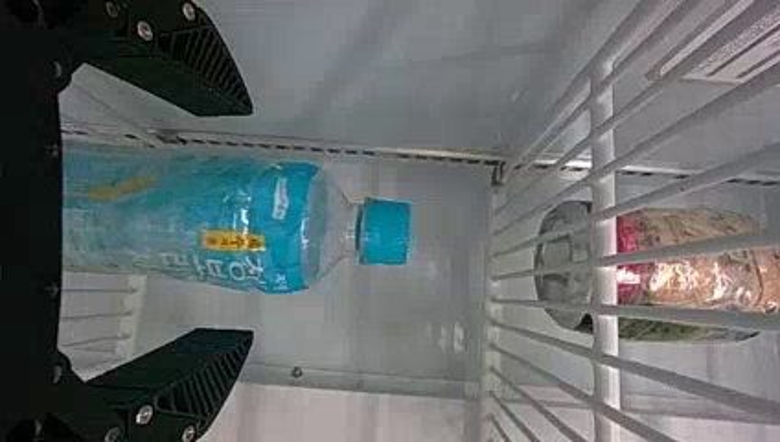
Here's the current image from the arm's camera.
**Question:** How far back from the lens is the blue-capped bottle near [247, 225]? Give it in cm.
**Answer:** 16.0

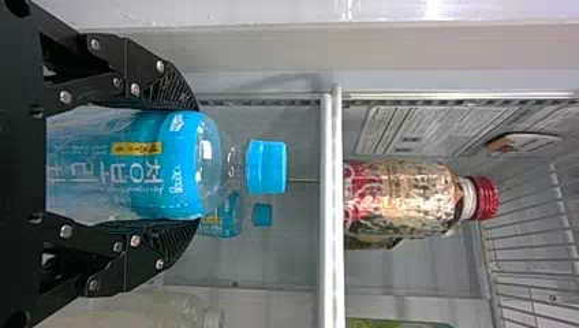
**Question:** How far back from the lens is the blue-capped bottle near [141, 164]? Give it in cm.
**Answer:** 15.0

